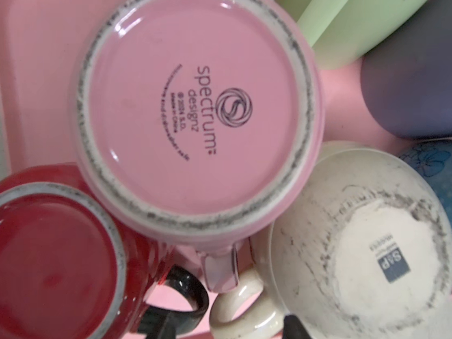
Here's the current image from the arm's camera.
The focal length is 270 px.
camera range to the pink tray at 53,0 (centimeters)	20
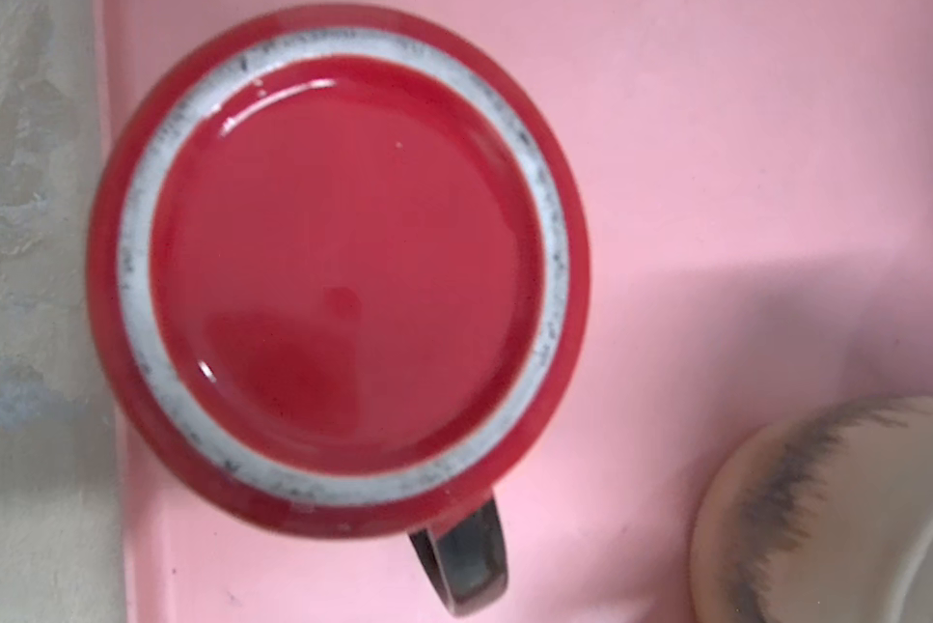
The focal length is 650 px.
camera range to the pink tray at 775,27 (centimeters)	21
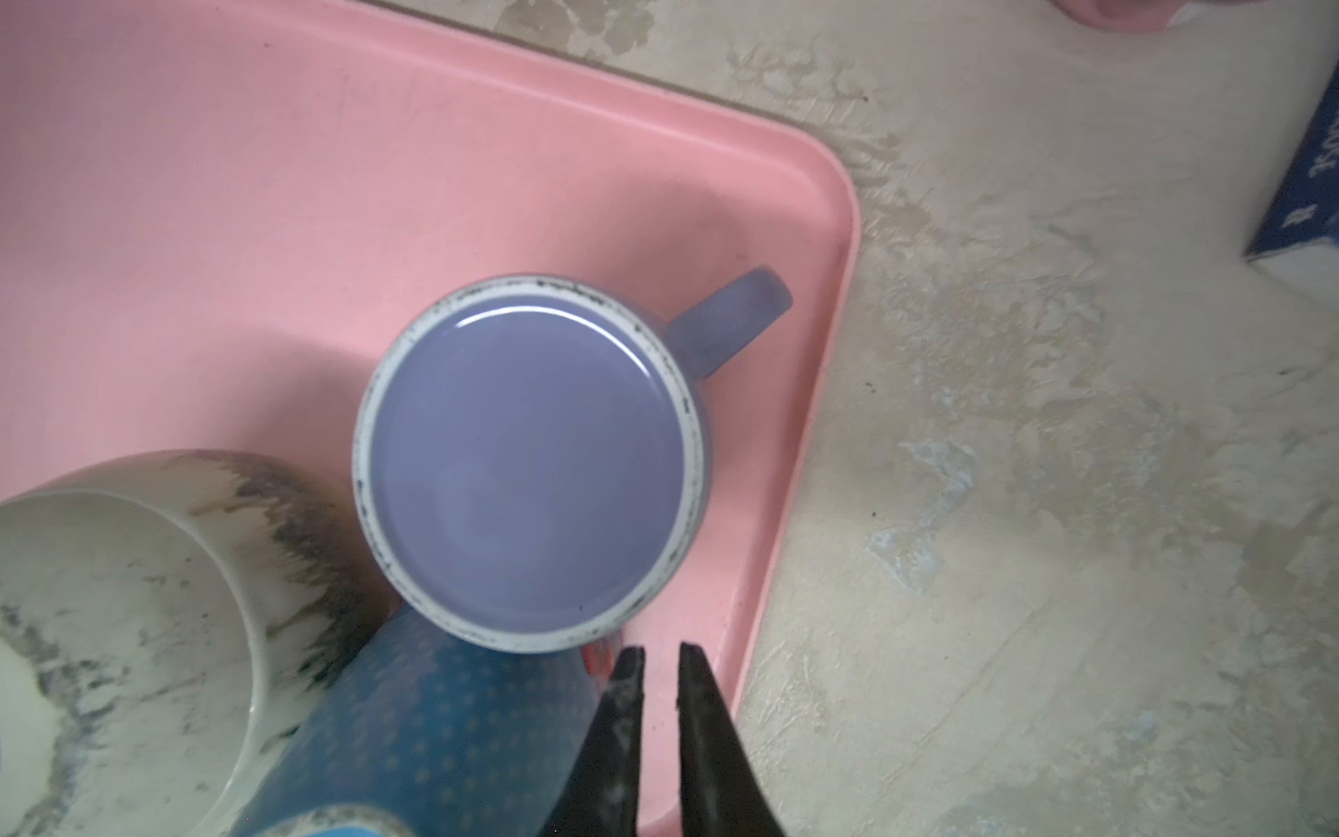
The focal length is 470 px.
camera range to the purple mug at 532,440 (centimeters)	10
